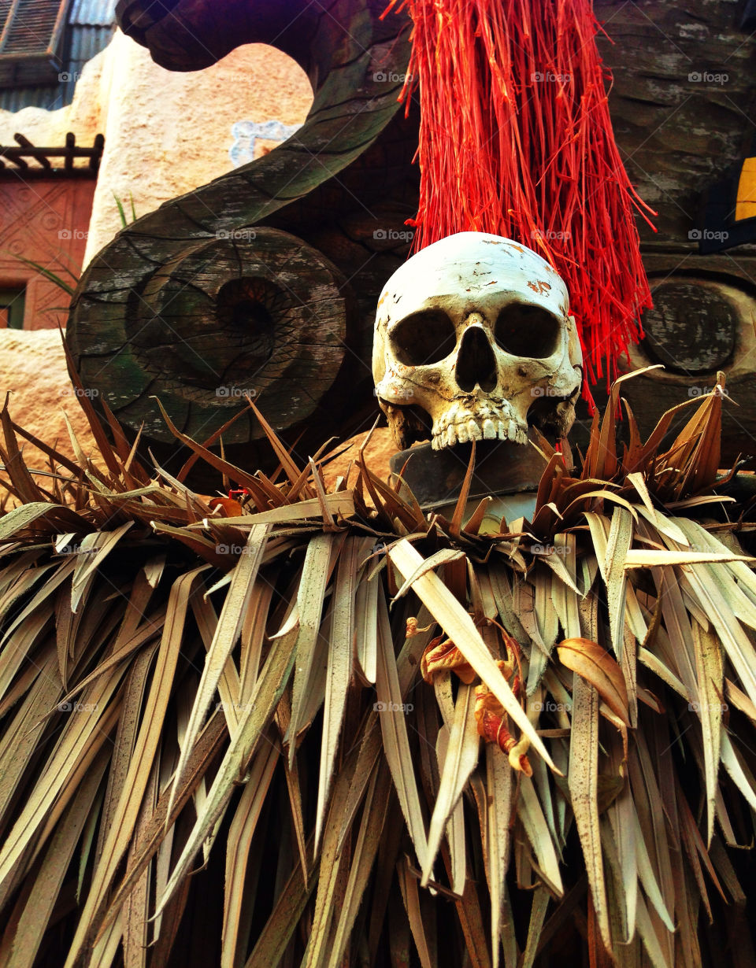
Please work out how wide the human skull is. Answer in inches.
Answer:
6.4 in.
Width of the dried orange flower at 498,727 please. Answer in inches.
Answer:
1.4 in.
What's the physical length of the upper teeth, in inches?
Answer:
2.6 in.
